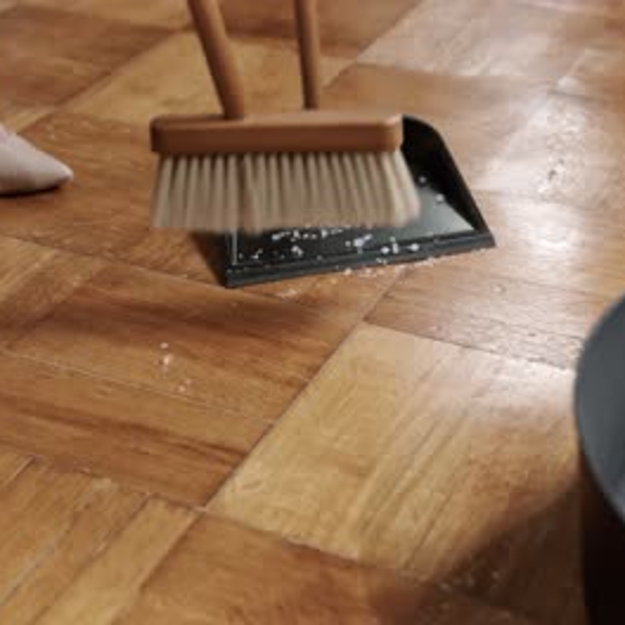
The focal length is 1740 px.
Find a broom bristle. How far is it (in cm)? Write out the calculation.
Pixel: (282, 190)
Edges: (155, 195), (415, 190)
Size in pixels = sqrt((415 - 155)**2 + (195 - 190)**2) = 260 px
Real size ~ 21.3 cm
Distance = focal length * real size / size in pixels = 1740 * 21.3 / 260 = 142.5 cm
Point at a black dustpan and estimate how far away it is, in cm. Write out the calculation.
Pixel: (370, 242)
Edges: (223, 278), (469, 195)
Size in pixels = sqrt((469 - 223)**2 + (278 - 195)**2) = 260 px
Real size ~ 23.7 cm
Distance = focal length * real size / size in pixels = 1740 * 23.7 / 260 = 158.6 cm
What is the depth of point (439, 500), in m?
1.308
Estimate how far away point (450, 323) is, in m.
1.483
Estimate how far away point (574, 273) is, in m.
1.545
